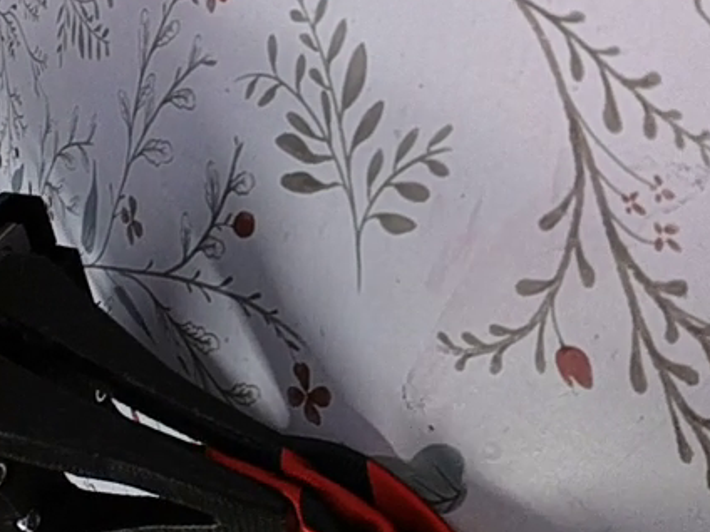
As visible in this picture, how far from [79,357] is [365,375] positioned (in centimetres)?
5.7

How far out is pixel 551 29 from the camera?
0.226 ft

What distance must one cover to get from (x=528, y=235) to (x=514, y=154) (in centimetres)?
1.1

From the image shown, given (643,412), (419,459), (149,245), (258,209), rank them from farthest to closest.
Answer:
(149,245), (258,209), (419,459), (643,412)

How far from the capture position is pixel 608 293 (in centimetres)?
6.9

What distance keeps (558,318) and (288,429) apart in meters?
0.068

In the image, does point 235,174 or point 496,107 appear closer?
point 496,107

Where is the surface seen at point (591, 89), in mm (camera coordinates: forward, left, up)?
(67, -31, 22)

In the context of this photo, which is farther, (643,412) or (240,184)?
(240,184)

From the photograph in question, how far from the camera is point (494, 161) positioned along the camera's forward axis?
0.257 ft

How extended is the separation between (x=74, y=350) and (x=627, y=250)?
0.327 ft

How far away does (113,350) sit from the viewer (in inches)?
4.23

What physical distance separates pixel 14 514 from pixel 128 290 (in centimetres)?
8.1

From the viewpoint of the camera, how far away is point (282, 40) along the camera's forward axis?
0.105 m

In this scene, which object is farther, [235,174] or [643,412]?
[235,174]

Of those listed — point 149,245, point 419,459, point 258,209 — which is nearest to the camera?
point 419,459

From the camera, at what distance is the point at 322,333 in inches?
4.28

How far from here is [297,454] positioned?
0.348ft

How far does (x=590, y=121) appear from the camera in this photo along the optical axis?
68mm

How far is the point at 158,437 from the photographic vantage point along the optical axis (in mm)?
98

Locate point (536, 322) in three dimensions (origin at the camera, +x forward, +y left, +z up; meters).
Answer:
(0.077, -0.025, -0.008)

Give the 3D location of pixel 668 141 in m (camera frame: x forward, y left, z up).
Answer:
(0.061, -0.038, 0.015)
